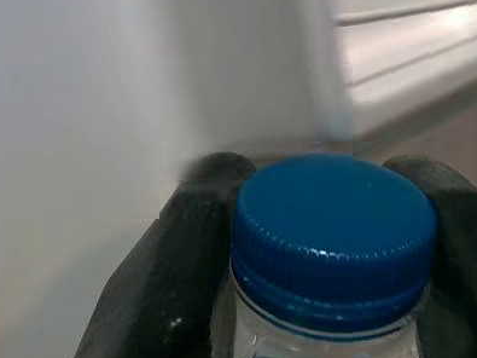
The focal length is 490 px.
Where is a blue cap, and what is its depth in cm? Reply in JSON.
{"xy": [336, 231], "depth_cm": 6.5}
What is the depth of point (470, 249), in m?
0.07
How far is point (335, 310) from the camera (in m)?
0.06
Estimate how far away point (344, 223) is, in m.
0.07
